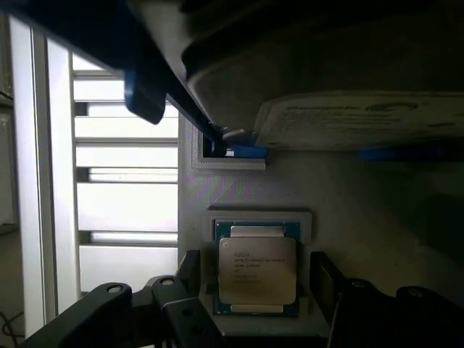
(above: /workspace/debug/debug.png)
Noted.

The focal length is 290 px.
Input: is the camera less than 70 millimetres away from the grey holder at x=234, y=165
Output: no
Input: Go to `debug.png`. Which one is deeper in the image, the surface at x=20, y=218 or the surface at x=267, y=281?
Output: surface at x=20, y=218
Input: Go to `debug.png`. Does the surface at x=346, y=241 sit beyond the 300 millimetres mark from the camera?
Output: no
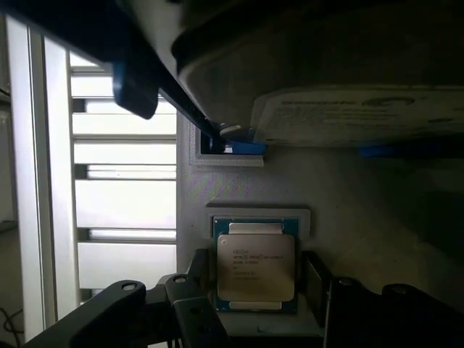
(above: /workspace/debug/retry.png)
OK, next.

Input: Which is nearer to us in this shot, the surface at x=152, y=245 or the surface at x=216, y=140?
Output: surface at x=216, y=140
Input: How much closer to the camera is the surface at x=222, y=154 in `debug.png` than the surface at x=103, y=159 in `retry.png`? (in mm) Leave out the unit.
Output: 25
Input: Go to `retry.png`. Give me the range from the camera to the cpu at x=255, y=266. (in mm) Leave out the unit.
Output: 152
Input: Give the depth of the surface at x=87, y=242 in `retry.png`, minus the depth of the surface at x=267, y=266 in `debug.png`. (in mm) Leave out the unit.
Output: 26
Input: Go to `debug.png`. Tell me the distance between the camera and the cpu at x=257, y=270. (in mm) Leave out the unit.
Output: 153
